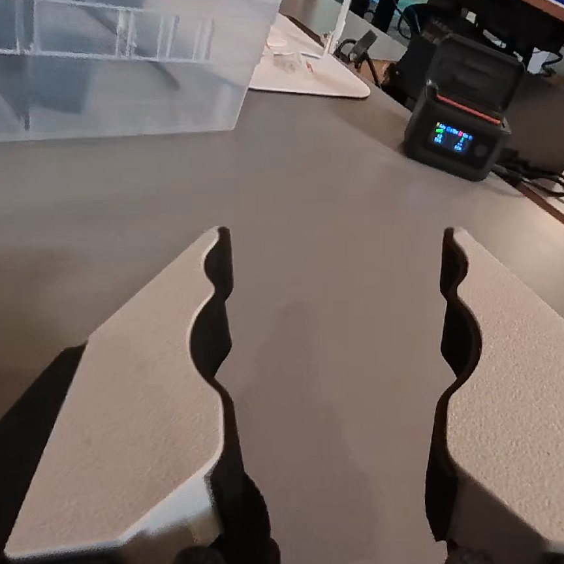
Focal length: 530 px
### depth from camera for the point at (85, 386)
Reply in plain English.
Approximately 8.9 centimetres.

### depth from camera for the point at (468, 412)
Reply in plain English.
Approximately 7.7 centimetres.

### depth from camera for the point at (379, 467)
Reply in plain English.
Approximately 19.9 centimetres.

